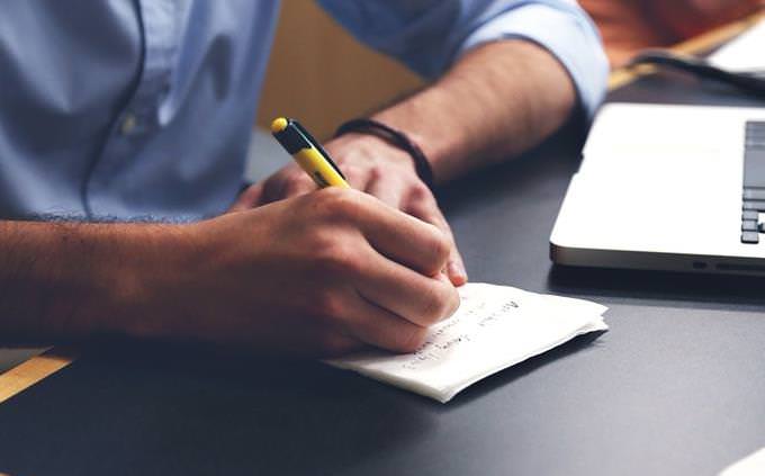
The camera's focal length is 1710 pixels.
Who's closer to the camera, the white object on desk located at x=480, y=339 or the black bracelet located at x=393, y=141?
That's the white object on desk.

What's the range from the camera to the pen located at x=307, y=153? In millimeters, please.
Depth: 861 millimeters.

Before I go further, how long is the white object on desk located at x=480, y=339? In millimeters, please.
My estimate is 136 millimeters.

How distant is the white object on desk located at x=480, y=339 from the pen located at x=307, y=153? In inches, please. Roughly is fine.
approx 5 inches

